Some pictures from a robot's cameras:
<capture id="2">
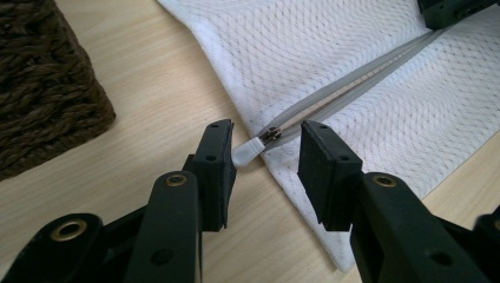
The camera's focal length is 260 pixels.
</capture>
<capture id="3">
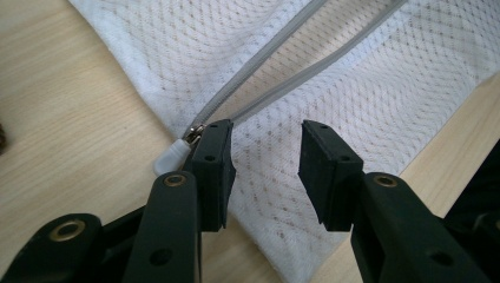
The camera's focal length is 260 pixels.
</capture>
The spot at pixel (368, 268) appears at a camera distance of 3 in.
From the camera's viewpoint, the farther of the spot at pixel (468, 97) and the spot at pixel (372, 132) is the spot at pixel (468, 97).
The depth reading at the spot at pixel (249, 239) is 4 in.
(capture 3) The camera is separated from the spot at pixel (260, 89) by 6 in.
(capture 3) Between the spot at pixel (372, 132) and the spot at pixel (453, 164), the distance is 2 in.
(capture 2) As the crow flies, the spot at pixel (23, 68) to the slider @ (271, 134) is 4 in.
